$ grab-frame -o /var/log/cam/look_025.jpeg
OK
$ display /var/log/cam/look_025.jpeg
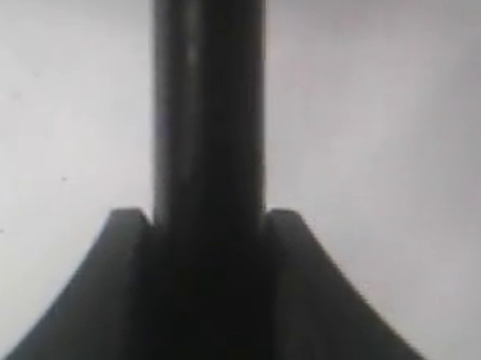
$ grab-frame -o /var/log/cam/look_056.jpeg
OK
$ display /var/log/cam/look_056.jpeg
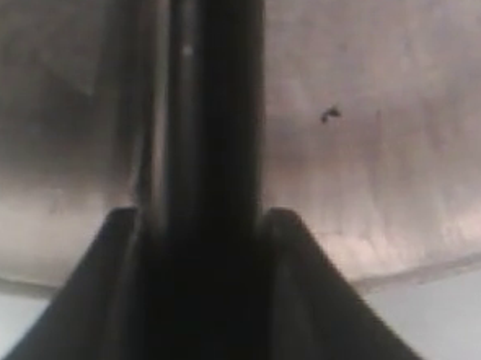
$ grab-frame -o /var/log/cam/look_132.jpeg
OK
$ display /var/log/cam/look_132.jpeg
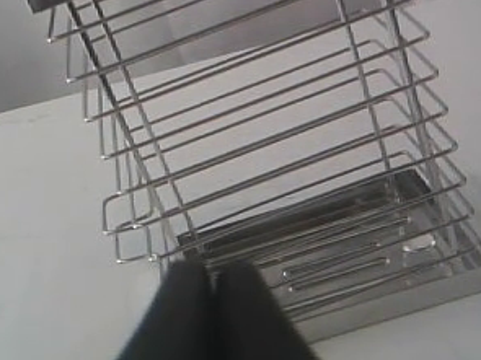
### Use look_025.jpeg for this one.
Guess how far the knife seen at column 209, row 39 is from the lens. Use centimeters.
Roughly 10.7 centimetres

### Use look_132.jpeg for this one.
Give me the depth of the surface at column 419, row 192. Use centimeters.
Roughly 46.7 centimetres

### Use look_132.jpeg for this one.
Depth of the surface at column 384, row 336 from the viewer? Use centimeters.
Roughly 39.7 centimetres

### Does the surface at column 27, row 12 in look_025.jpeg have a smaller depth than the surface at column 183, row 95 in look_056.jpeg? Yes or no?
No

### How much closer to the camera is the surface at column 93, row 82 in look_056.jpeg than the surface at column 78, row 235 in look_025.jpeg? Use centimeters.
4.0 centimetres

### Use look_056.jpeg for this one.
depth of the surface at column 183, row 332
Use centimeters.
Roughly 11.4 centimetres

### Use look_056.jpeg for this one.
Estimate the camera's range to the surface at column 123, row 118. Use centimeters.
Roughly 12.2 centimetres

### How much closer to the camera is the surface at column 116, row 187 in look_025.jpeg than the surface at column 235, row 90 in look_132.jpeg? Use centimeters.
48.9 centimetres

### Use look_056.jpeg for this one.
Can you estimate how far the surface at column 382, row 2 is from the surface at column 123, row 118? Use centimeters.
Roughly 4.4 centimetres

